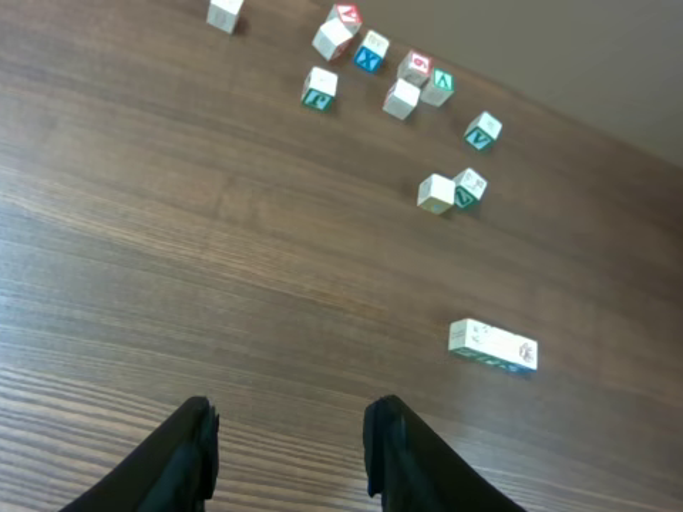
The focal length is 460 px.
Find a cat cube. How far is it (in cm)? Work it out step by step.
Location: (318, 97)
Endpoints: (313, 108), (325, 72)
Apparent size = √((325 − 313)² + (108 − 72)²) = 38 px
Physical size ≈ 4.1 cm
Depth = focal length × physical size / apparent size = 460 × 4.1 / 38 = 49.6 cm
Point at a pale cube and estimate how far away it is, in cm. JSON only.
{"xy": [403, 94], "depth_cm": 54.2}
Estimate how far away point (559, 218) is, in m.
0.602
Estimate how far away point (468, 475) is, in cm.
6.2
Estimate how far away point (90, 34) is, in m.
0.462
